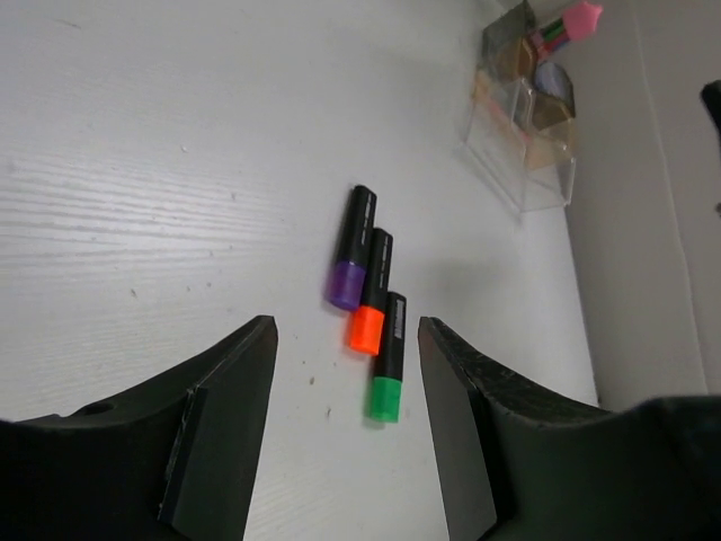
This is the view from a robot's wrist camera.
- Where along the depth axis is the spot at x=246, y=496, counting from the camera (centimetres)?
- 11.1 centimetres.
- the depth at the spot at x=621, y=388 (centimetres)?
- 74.8 centimetres.
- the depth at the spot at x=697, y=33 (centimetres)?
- 65.0 centimetres.
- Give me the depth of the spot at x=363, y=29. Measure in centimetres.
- 41.6 centimetres.
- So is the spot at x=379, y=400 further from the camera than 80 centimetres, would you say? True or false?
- False.
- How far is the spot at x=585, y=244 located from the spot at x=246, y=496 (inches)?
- 31.4 inches.
